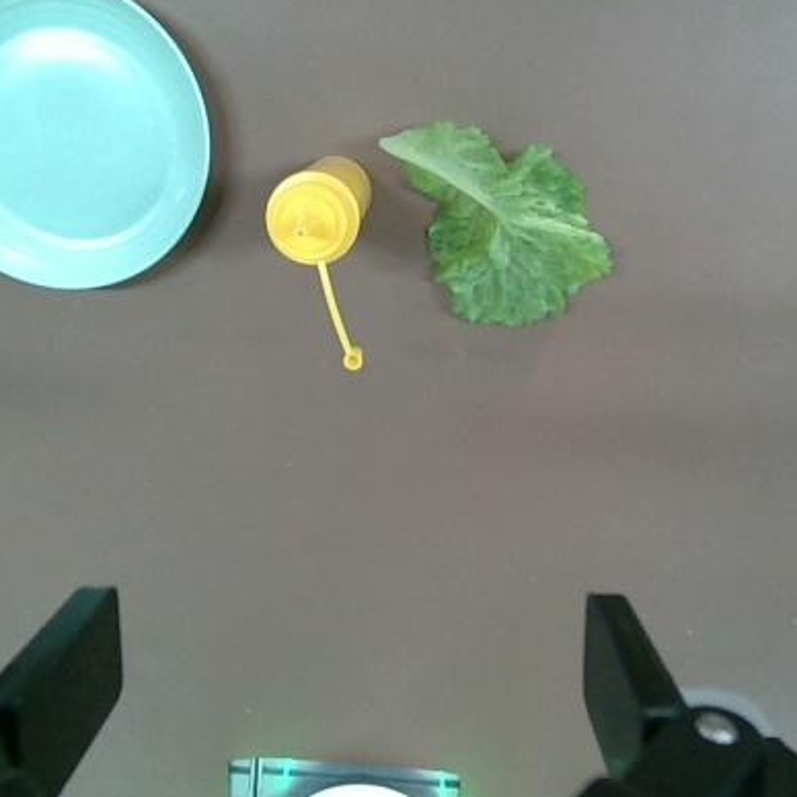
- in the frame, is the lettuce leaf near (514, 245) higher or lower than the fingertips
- higher
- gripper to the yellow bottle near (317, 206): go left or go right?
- left
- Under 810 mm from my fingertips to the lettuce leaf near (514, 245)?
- yes
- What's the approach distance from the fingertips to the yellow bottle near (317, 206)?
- 239 mm
